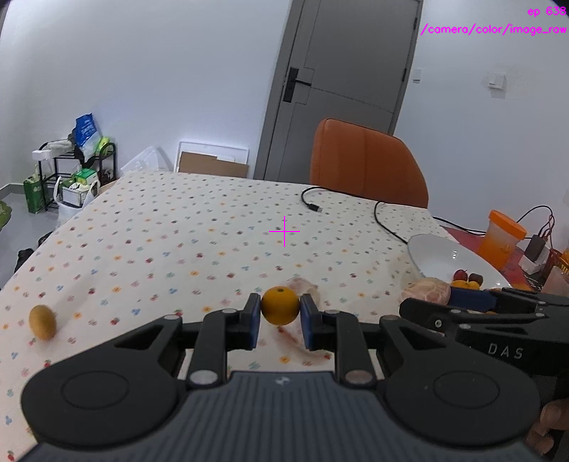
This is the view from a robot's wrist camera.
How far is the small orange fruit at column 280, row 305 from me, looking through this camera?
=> 141 millimeters
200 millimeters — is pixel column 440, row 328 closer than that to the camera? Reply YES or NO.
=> YES
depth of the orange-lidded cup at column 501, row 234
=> 416 millimeters
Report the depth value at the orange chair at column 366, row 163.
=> 752 millimeters
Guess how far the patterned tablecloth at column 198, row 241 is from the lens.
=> 313 millimeters
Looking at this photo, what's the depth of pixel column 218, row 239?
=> 326 millimeters
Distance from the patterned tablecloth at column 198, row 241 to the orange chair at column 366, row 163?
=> 608 millimeters
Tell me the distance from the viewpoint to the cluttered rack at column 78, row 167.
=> 1369 millimeters
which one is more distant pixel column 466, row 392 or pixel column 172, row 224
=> pixel column 172, row 224
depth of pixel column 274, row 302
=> 142 millimeters
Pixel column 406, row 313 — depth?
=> 177 millimeters
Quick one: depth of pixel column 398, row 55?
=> 1399 millimeters
